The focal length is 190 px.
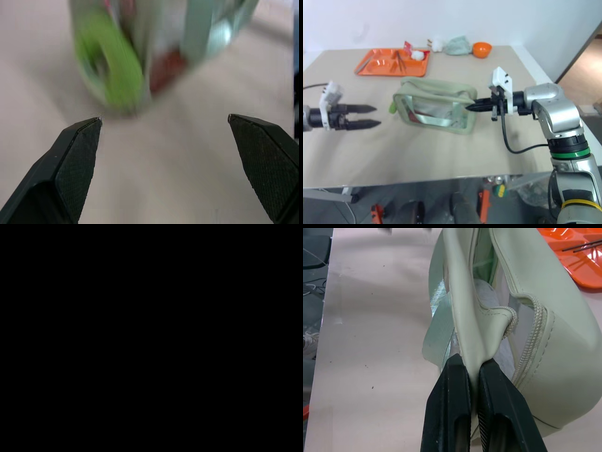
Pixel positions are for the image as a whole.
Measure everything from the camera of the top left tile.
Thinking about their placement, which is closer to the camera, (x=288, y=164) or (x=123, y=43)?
(x=288, y=164)

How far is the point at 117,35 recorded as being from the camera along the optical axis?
0.14m

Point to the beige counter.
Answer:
(187, 187)

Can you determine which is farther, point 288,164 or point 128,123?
point 128,123

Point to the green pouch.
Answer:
(205, 28)

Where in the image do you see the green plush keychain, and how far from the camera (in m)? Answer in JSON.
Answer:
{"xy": [112, 70], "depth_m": 0.151}

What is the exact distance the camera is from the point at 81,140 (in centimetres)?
7.4

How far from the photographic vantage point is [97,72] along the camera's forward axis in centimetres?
16.4

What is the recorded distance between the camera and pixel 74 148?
0.223 feet

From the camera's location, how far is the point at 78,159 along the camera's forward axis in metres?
0.07

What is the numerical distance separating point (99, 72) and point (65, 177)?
117 millimetres

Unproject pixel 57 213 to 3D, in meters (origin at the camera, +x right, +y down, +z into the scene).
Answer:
(-0.031, 0.034, 0.060)

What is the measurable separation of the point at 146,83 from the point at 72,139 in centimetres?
11.5

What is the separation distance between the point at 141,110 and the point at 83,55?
0.09m

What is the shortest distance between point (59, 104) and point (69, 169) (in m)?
0.16

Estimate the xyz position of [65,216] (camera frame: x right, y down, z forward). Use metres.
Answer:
(-0.029, 0.036, 0.062)

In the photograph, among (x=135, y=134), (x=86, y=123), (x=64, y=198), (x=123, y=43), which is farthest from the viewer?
(x=135, y=134)

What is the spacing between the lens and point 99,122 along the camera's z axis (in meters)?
0.10

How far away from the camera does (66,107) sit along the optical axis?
0.20 metres

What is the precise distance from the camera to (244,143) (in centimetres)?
8.6
